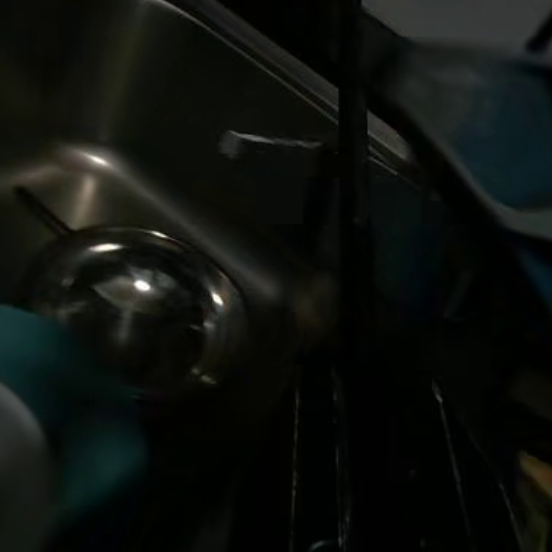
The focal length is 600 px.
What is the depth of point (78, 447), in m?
0.330
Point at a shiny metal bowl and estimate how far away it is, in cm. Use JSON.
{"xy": [135, 302], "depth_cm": 46.2}
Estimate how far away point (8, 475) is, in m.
0.305
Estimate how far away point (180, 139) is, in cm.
55.6
